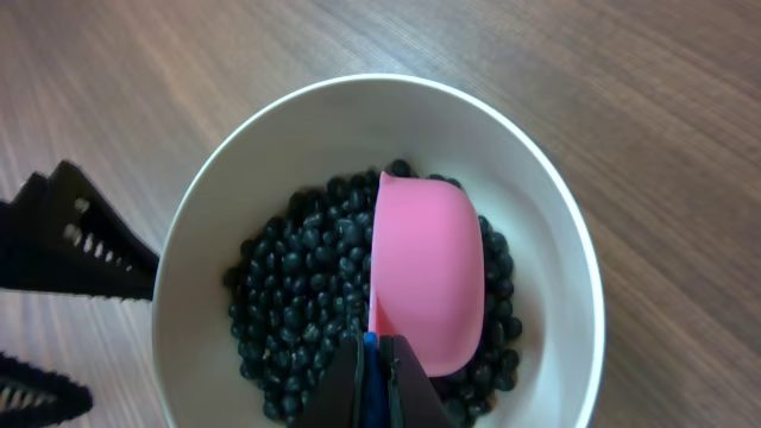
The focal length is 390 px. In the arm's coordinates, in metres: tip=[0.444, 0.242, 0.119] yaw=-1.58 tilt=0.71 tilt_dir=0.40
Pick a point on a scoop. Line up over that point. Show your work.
Scoop: at (428, 274)
Where the gripper would land: (375, 354)
Gap right in the picture ~ 0.008 m
Gap up in the picture ~ 0.021 m
Picture right, in the arm's axes = (cos(yaw), sin(yaw)) = (cos(-1.58), sin(-1.58)) = (-0.009, -1.000)
Picture up, in the arm's axes = (-sin(yaw), cos(yaw)) = (1.000, -0.009)
Move = gap right * picture right + gap up * picture up = 0.008 * (-0.009, -1.000) + 0.021 * (1.000, -0.009) = (0.021, -0.008) m
Target = tip + move = (0.444, 0.242) + (0.021, -0.008) = (0.465, 0.234) m
Distance to move = sqrt(0.021**2 + (-0.008)**2) = 0.022 m
Already lined up (within 0.02 m)? 0.022 >= 0.02, so no
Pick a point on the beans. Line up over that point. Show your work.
Beans: at (296, 310)
Where the gripper would land: (375, 354)
Gap right in the picture ~ -0.060 m
Gap up in the picture ~ 0.007 m
Picture right, in the arm's axes = (cos(yaw), sin(yaw)) = (cos(-1.58), sin(-1.58)) = (-0.009, -1.000)
Picture up, in the arm's axes = (-sin(yaw), cos(yaw)) = (1.000, -0.009)
Move = gap right * picture right + gap up * picture up = -0.060 * (-0.009, -1.000) + 0.007 * (1.000, -0.009) = (0.008, 0.060) m
Target = tip + move = (0.444, 0.242) + (0.008, 0.060) = (0.452, 0.302) m
Distance to move = sqrt(0.008**2 + 0.060**2) = 0.061 m
Already lined up (within 0.02 m)? 0.061 >= 0.02, so no
